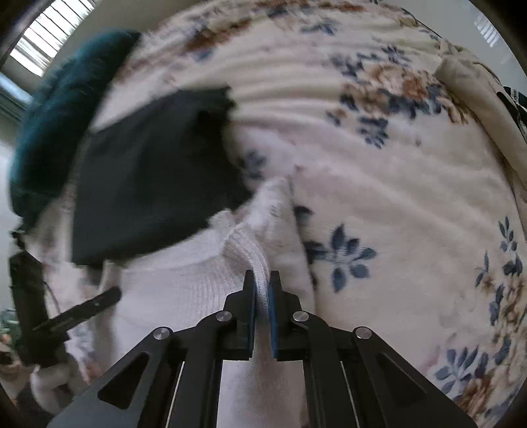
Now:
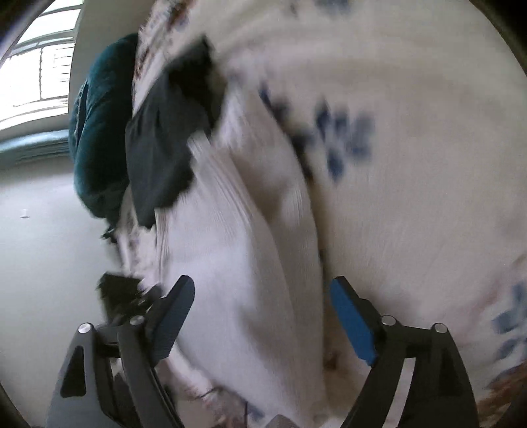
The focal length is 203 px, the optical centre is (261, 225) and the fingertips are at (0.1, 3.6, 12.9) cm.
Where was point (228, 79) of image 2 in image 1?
[246, 150]
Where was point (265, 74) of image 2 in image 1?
[291, 170]
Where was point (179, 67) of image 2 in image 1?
[210, 110]
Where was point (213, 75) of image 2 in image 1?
[226, 133]
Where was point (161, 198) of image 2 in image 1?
[116, 246]
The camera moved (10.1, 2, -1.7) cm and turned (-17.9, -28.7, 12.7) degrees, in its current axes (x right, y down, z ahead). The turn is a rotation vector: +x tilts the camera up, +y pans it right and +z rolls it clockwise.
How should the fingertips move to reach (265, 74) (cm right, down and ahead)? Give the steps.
Match in image 1: (291, 170)
Lens distortion: large, but it mostly cancels out here
Without the rotation = (291, 170) rotated by (17.9, 28.7, -12.7) degrees = (403, 44)
Parallax in x = 403 - 265 = 138 px
Pixels from centre = 403 - 261 = 142 px
Depth = (focal length * move right - pixels from centre * move ahead) / parallax = (203 * 10.1 - 142 * (-1.7)) / 138 = (2050.3 - (-241.4)) / 138 = 2291.7 / 138 = 16.6 cm
Right of the camera: about 0.4 cm
Down from the camera: about -15.6 cm
Offset = (right, down, depth) - fingertips = (0.4, -15.6, 16.6) - (0.1, 3.6, 12.9) = (0.3, -19.2, 3.7) cm
Is that point where the fingertips would close? no
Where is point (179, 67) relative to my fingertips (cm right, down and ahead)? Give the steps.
Match in image 1: (210, 110)
Lens distortion: too large to triangulate
Depth: about 18.4 cm
Right of the camera: about -10.6 cm
Down from the camera: about -20.3 cm
Offset = (right, down, depth) - fingertips = (-10.6, -20.3, 18.4) - (0.1, 3.6, 12.9) = (-10.7, -23.9, 5.5) cm
Is that point where the fingertips would close? no
